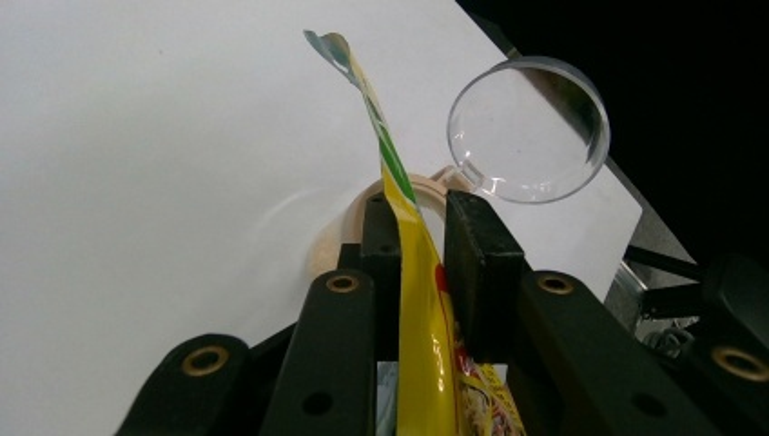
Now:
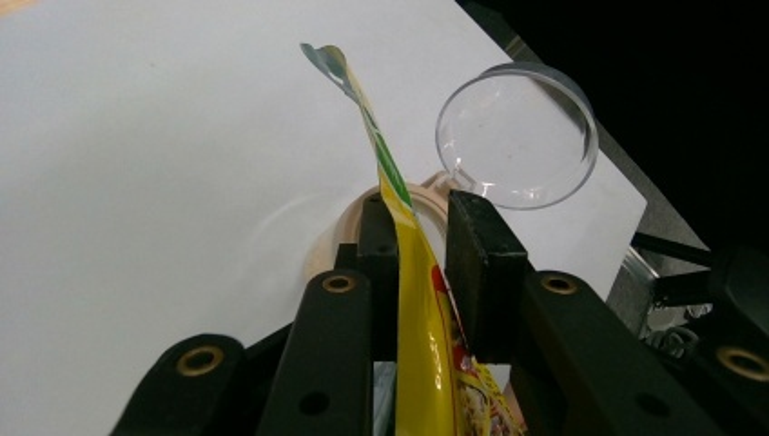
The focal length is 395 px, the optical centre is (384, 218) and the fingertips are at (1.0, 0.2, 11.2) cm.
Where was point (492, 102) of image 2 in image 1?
[503, 96]
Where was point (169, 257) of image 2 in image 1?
[170, 249]
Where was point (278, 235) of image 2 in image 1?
[281, 228]
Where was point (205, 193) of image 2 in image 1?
[208, 184]
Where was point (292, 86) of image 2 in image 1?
[297, 80]
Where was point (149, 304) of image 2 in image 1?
[150, 297]
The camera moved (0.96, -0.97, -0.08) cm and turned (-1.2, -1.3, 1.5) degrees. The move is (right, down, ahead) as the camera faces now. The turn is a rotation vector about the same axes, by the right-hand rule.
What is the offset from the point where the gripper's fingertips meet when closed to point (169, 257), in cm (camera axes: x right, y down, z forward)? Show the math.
In image 1: (170, 249)
Lens distortion: small
Without the rotation = (170, 249) rotated by (1.2, 1.3, -1.5) degrees = (183, 246)
Shift in x = 183 - 169 = 14 px
Pixels from centre = 183 - 384 = -201 px
Depth = (focal length * move right - pixels from centre * move ahead) / shift = (395 * 0.96 - (-201) * (-0.08)) / 14 = (379.2 - 16.08) / 14 = 363.12 / 14 = 25.9 cm
Right of the camera = (x - centre x) * depth / focal length = (169 - 384) * 25.9 / 395 = -14.1 cm
Down from the camera = (y - centre y) * depth / focal length = (257 - 218) * 25.9 / 395 = 2.6 cm
From the fingertips = (right, down, depth) - fingertips = (-14.1, 2.6, 25.9) - (1.0, 0.2, 11.2) = (-15.1, 2.4, 14.7) cm
Would the fingertips close on that exact spot? no
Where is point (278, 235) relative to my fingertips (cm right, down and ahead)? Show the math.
In image 1: (281, 228)
Lens distortion: small
Without the rotation = (281, 228) rotated by (1.2, 1.3, -1.5) degrees = (291, 222)
Shift in x = 291 - 278 = 13 px
Pixels from centre = 291 - 384 = -93 px
Depth = (focal length * move right - pixels from centre * move ahead) / shift = (395 * 0.96 - (-93) * (-0.08)) / 13 = (379.2 - 7.44) / 13 = 371.76 / 13 = 28.6 cm
Right of the camera = (x - centre x) * depth / focal length = (278 - 384) * 28.6 / 395 = -7.7 cm
Down from the camera = (y - centre y) * depth / focal length = (235 - 218) * 28.6 / 395 = 1.2 cm
From the fingertips = (right, down, depth) - fingertips = (-7.7, 1.2, 28.6) - (1.0, 0.2, 11.2) = (-8.7, 1.0, 17.4) cm
Would the fingertips close on that exact spot? no
